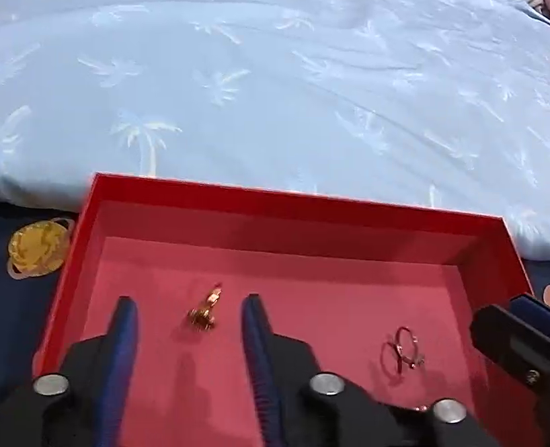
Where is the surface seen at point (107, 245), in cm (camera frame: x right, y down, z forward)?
(-9.0, 1.2, 21.1)

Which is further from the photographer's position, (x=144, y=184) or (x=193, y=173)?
(x=193, y=173)

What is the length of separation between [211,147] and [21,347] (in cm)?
15.1

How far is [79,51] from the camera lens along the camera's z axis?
0.263 metres

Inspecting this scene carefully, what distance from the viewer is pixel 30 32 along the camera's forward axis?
0.266m

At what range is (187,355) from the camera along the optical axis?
188 mm

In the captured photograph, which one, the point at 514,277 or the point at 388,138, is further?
the point at 388,138

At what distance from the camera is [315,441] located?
0.071m

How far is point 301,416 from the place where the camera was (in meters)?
0.077

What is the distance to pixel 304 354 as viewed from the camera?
3.74 inches

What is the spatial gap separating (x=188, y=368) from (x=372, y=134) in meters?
0.193

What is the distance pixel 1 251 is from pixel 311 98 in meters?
0.231

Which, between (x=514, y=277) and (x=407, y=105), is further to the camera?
(x=407, y=105)

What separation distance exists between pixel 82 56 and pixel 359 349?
269 mm

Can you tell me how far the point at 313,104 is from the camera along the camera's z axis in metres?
0.286

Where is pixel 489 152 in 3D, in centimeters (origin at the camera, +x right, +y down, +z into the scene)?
(18.2, -5.4, 30.8)

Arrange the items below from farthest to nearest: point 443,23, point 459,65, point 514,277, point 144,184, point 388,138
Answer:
point 443,23, point 459,65, point 388,138, point 514,277, point 144,184

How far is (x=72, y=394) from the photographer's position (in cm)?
7.1

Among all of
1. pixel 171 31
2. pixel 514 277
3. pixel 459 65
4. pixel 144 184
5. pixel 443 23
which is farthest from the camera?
pixel 443 23

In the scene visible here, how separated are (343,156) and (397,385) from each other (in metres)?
0.140

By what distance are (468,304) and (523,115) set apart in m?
0.263

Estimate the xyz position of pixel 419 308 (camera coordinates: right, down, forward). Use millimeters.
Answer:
(89, 51, 238)

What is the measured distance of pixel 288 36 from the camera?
348mm
